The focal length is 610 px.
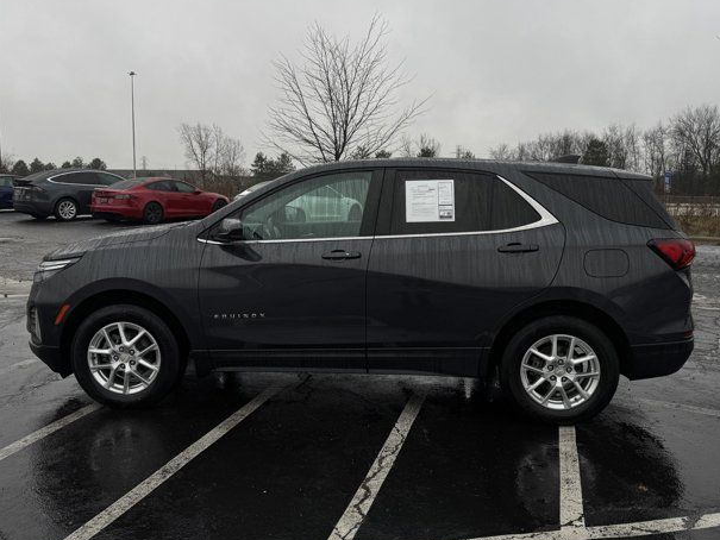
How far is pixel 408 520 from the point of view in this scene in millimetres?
2994

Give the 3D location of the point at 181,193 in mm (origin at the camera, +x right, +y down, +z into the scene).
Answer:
(-5475, -2356, 18751)

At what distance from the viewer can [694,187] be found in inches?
1776

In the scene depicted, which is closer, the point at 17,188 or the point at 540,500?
the point at 540,500

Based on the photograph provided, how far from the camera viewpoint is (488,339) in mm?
4047

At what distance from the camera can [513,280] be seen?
3.97 meters

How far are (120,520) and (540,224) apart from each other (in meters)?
3.01

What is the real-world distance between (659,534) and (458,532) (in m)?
0.94

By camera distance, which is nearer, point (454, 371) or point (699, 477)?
point (699, 477)

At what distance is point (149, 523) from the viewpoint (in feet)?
9.66

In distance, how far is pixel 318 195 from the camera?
425 cm

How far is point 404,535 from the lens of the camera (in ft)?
9.37

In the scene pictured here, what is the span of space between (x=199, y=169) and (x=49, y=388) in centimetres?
5316

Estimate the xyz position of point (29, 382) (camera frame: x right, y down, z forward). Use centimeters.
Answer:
(-276, 94, 510)

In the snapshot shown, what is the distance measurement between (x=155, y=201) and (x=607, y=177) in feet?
52.3

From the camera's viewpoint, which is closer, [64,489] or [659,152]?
[64,489]

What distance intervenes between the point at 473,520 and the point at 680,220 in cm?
1880

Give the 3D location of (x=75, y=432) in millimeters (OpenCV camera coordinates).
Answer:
(-1890, 1079, 4067)

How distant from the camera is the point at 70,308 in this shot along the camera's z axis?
13.9ft

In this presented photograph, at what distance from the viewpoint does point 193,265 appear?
4.17 meters

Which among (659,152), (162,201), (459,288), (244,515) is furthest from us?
(659,152)

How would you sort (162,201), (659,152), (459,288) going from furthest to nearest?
(659,152) > (162,201) > (459,288)

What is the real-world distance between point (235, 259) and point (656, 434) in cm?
306
